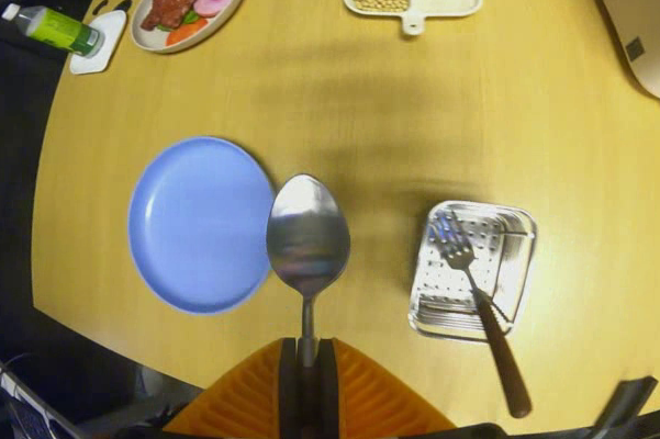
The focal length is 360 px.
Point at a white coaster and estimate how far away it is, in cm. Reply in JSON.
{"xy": [110, 22], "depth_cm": 49.2}
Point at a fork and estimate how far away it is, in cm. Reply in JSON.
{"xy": [515, 395], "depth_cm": 11.8}
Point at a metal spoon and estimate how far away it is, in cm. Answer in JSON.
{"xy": [305, 236], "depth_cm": 14.4}
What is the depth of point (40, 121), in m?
0.812
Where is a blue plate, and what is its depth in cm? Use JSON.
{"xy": [202, 194], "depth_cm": 37.9}
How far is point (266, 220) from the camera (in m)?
0.348
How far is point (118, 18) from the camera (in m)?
0.486
